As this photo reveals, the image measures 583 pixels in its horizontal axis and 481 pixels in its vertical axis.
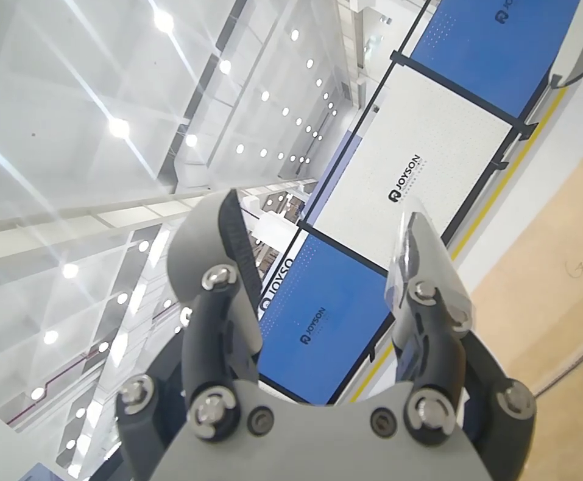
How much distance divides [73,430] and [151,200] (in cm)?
961.3

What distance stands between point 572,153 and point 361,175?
4.209 ft

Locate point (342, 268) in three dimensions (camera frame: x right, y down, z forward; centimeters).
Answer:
(42.2, 22.6, 238.3)

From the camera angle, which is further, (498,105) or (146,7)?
(146,7)

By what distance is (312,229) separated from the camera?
2.358 m

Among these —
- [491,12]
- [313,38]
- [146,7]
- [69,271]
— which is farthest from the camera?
[313,38]

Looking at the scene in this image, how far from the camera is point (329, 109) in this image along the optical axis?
1331.1 centimetres

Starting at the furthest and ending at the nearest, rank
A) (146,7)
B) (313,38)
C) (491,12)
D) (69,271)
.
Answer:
(313,38) > (69,271) > (146,7) > (491,12)

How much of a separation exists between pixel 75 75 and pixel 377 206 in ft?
26.095

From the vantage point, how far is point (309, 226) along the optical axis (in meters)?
2.357

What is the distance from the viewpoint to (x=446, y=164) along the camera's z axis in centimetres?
203.1

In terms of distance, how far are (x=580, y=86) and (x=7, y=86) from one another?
29.061 feet

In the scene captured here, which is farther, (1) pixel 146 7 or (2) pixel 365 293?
(1) pixel 146 7

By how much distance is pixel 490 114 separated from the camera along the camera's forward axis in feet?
6.144

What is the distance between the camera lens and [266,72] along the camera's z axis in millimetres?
11335

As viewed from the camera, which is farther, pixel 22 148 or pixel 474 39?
pixel 22 148

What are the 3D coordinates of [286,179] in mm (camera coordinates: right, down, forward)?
(-223, -3050, 14409)

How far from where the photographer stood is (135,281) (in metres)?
11.887

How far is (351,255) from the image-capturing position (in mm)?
2343

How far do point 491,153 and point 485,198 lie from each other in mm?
337

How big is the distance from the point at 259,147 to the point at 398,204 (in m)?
12.459

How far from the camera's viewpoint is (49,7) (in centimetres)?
537.6

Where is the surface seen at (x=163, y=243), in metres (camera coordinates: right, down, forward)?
(-4.712, 0.111, 11.224)
